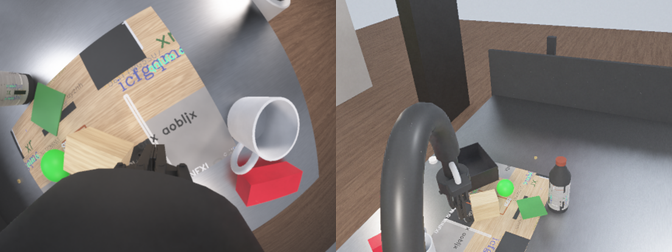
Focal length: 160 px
Checking the spot at column 50, row 97 against the bottle at pixel column 2, row 89, the farther from the camera turns out to be the spot at column 50, row 97.
Looking through the camera, the ball at pixel column 53, row 165 is about 190 millimetres away.
In terms of distance to the camera, between the tile at pixel column 47, row 108 and the block at pixel column 95, row 150 the larger belongs to the tile.
The distance from the camera to the spot at column 205, row 22 is 200 millimetres.
The range from the camera to the mug at pixel column 268, row 129 is 210 millimetres.
In this image, the depth of the spot at column 39, row 177 is roughly 251 millimetres.
Relative to the camera, the spot at column 335, row 136 sits at a depth of 864 millimetres.
The depth of the spot at column 272, row 77 is 212 millimetres.
